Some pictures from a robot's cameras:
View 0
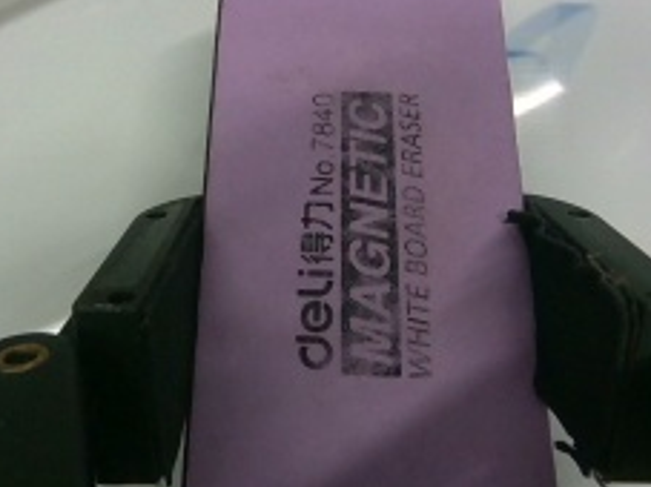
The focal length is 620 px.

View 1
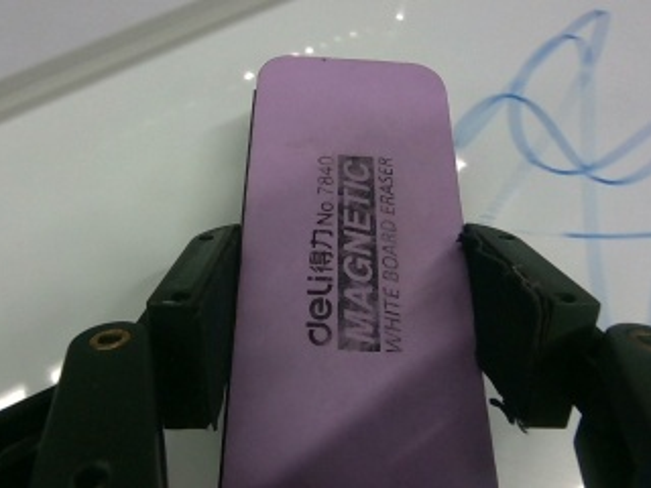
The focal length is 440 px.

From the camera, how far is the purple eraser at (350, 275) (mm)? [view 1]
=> ~86 mm
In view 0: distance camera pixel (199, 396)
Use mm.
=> ~80 mm
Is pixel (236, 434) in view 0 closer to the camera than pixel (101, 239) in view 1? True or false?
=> true
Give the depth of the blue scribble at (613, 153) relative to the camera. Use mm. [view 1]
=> ~147 mm
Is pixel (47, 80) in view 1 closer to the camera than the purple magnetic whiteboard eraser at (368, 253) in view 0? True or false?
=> false
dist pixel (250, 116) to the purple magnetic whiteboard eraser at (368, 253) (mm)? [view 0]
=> ~28 mm
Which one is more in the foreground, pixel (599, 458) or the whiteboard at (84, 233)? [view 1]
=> pixel (599, 458)
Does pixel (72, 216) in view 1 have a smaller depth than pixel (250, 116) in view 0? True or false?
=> false
